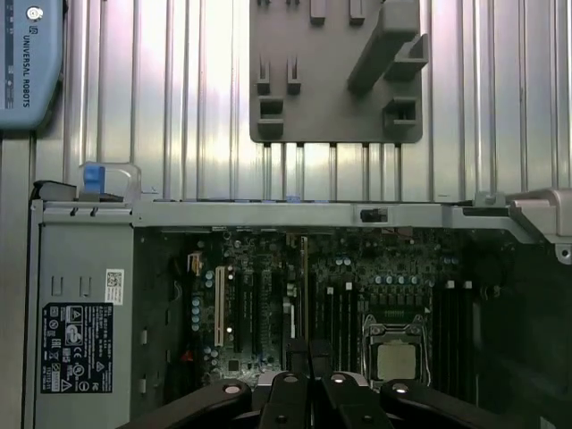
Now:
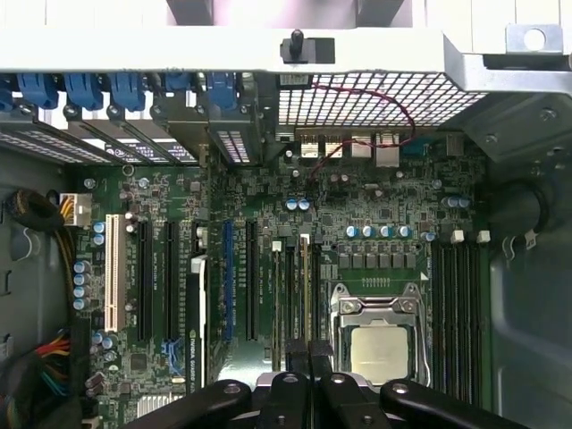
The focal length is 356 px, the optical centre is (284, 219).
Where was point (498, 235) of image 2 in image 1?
[477, 284]
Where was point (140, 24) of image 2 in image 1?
[231, 128]
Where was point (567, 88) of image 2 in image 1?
[508, 227]
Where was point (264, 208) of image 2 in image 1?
[319, 262]
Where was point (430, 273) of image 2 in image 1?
[431, 308]
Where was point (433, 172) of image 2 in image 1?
[435, 238]
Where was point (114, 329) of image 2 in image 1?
[221, 344]
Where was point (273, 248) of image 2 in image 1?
[328, 292]
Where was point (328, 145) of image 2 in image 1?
hidden
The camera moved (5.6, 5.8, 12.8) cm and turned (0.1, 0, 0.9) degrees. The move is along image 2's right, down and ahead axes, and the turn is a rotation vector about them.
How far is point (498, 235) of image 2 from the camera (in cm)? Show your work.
Match in image 1: (477, 284)
Lens distortion: small
Corrected for the turn = (477, 284) rotated by (-0.1, 0, -0.9) degrees = (478, 282)
Shift in y = 282 − 235 = 47 px
Pixels from centre = 282 − 219 = 63 px
Depth = (focal length × move down − pixels from centre × move ahead) / shift = (356 × 5.8 − 63 × 12.8) / 47 = (2064.8 − 806.4) / 47 = 1258.4 / 47 = 26.8 cm
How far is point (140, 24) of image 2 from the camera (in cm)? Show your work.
Match in image 1: (231, 128)
Lens distortion: small
Corrected for the turn = (231, 128) rotated by (-0.1, 0, -0.9) degrees = (230, 130)
Shift in y = 130 − 24 = 106 px
Pixels from centre = 130 − 219 = -89 px
Depth = (focal length × move down − pixels from centre × move ahead) / shift = (356 × 5.8 − (-89) × 12.8) / 106 = (2064.8 − (-1139.2)) / 106 = 3204 / 106 = 30.2 cm
